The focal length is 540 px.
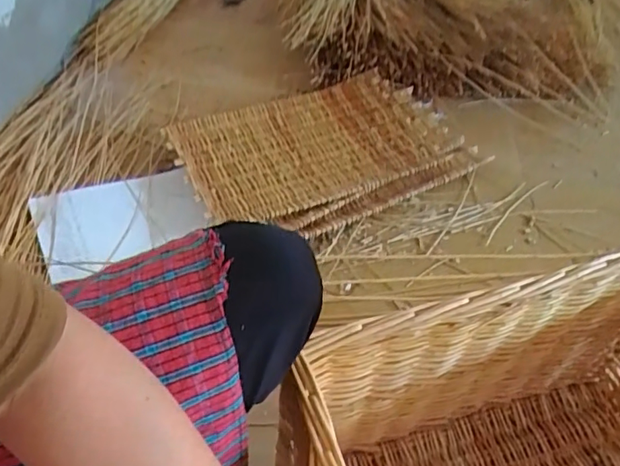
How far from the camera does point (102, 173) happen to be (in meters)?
1.162

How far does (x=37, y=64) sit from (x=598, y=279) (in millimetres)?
1276

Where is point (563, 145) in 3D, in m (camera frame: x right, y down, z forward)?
(0.594, -0.204, 1.258)

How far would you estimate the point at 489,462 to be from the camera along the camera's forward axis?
30.51 inches

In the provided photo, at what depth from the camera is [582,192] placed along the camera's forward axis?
1.184 m

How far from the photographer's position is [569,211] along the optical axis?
112.2 centimetres

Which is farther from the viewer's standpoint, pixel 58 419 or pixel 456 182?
pixel 456 182

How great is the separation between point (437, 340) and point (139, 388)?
369 mm

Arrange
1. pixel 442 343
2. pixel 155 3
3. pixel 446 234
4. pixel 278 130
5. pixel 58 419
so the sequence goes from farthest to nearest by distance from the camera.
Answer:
pixel 155 3 → pixel 278 130 → pixel 446 234 → pixel 442 343 → pixel 58 419

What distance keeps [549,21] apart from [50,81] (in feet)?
3.829

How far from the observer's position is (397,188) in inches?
44.07

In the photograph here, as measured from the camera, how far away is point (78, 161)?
3.832 ft

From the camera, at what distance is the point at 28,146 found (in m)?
1.198

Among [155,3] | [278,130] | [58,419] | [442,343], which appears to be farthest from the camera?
[155,3]

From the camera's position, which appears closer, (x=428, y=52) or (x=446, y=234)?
(x=446, y=234)

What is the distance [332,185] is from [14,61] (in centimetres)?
77.7

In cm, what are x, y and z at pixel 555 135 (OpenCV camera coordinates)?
(58.3, -23.0, 127.2)

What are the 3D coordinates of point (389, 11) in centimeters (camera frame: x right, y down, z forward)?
(19.1, -53.2, 128.7)

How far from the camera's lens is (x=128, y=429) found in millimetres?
296

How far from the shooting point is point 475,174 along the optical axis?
117.5cm

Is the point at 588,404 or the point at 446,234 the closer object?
the point at 588,404

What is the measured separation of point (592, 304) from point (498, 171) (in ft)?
1.948

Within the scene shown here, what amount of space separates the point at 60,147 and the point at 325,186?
0.627 m
